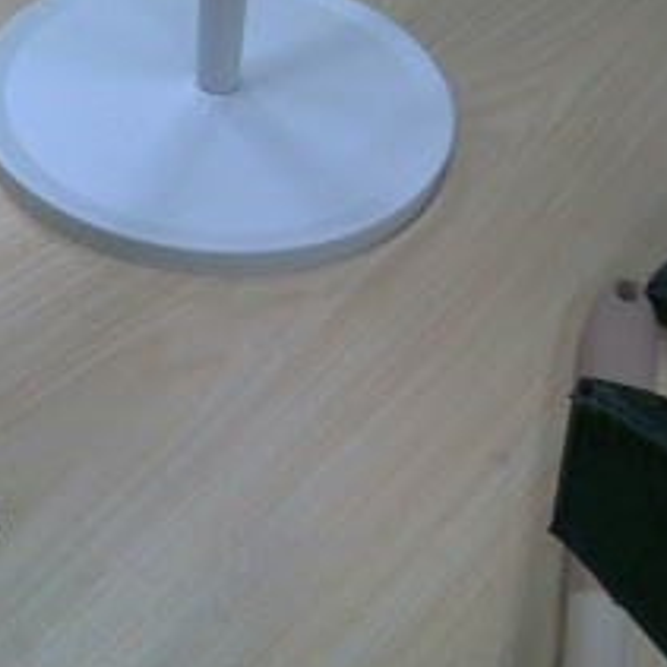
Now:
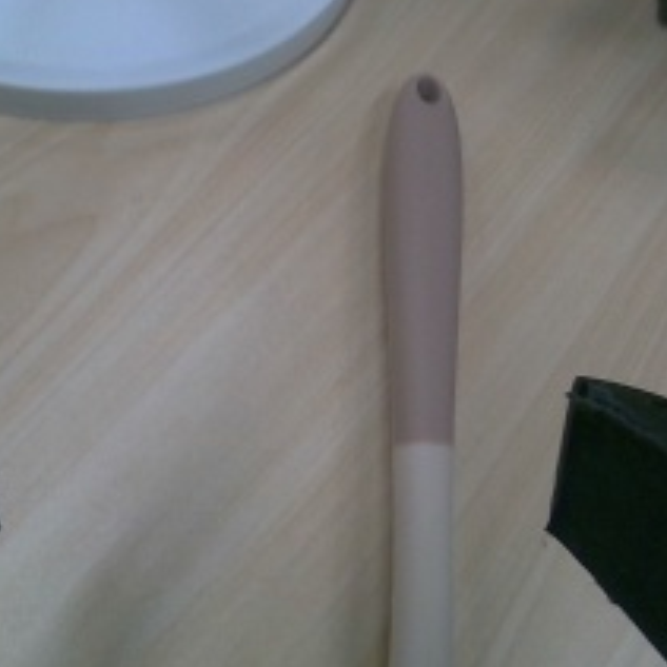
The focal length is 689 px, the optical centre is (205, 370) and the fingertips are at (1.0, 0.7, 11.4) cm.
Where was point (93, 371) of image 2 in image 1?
[222, 493]
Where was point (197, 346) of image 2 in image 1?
[314, 476]
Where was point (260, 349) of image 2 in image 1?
[370, 483]
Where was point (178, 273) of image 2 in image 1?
[296, 410]
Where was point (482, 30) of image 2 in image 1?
[555, 213]
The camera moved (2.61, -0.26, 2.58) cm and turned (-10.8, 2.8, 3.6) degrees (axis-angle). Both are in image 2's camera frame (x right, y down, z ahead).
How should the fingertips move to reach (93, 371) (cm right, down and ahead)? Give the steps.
Match in image 1: (222, 493)
Lens distortion: small
Without the rotation = (222, 493) rotated by (10.8, -2.8, -3.6) degrees = (192, 362)
Parallax in x = 192 − 93 = 99 px
Pixels from centre = 192 − 205 = -13 px
Depth = (focal length × move right − pixels from centre × move ahead) / parallax = (689 × 2.61 − (-13) × 2.58) / 99 = (1798.29 − (-33.54)) / 99 = 1831.83 / 99 = 18.5 cm
Right of the camera = (x − centre x) × depth / focal length = (93 − 205) × 18.5 / 689 = -3.0 cm
Down from the camera = (y − centre y) × depth / focal length = (371 − 370) × 18.5 / 689 = 0.0 cm
From the fingertips = (right, down, depth) − fingertips = (-3.0, 0.0, 18.5) − (1.0, 0.7, 11.4) = (-4.0, -0.7, 7.1) cm
Between the fingers? no
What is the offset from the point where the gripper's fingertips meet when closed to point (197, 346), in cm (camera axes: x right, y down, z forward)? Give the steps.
Match in image 1: (314, 476)
Lens distortion: small
Without the rotation = (314, 476) rotated by (10.8, -2.8, -3.6) degrees = (281, 339)
Parallax in x = 281 − 197 = 84 px
Pixels from centre = 281 − 205 = 76 px
Depth = (focal length × move right − pixels from centre × move ahead) / parallax = (689 × 2.61 − 76 × 2.58) / 84 = (1798.29 − 196.08) / 84 = 1602.21 / 84 = 19.1 cm
Right of the camera = (x − centre x) × depth / focal length = (197 − 205) × 19.1 / 689 = -0.2 cm
Down from the camera = (y − centre y) × depth / focal length = (346 − 370) × 19.1 / 689 = -0.7 cm
From the fingertips = (right, down, depth) − fingertips = (-0.2, -0.7, 19.1) − (1.0, 0.7, 11.4) = (-1.2, -1.4, 7.7) cm
Between the fingers? no
